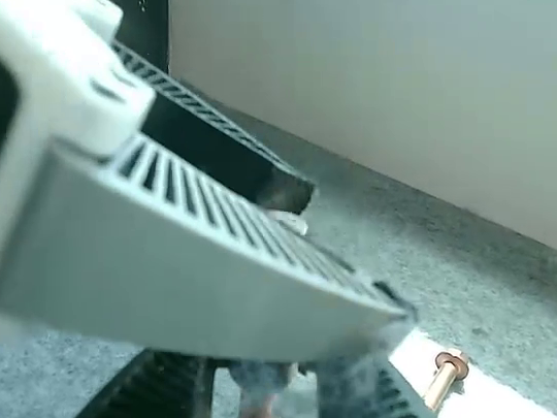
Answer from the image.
Q: What's the camera depth reading for the spot at (527, 353)? Answer in centimetres. Tell me briefly.
A: In this image, the depth of the spot at (527, 353) is roughly 30.6 centimetres.
Q: What's the camera depth reading for the spot at (385, 248)? Answer in centimetres. Tell me briefly.
A: In this image, the depth of the spot at (385, 248) is roughly 39.9 centimetres.
Q: What's the camera depth reading for the spot at (420, 281)? Answer in centimetres. Tell me briefly.
A: In this image, the depth of the spot at (420, 281) is roughly 36.3 centimetres.
Q: What's the camera depth reading for the spot at (513, 65)? Answer in centimetres. Tell me briefly.
A: In this image, the depth of the spot at (513, 65) is roughly 41.4 centimetres.
Q: What's the camera depth reading for the spot at (499, 151)? Answer in centimetres. Tell me briefly.
A: In this image, the depth of the spot at (499, 151) is roughly 44.4 centimetres.
Q: What's the camera depth reading for the spot at (391, 280)? Answer in centimetres. Tell me briefly.
A: In this image, the depth of the spot at (391, 280) is roughly 35.8 centimetres.
Q: From this vantage point, how far off is the spot at (369, 49)? Answer in centimetres. Tell me briefly.
A: The spot at (369, 49) has a depth from the camera of 50.6 centimetres.
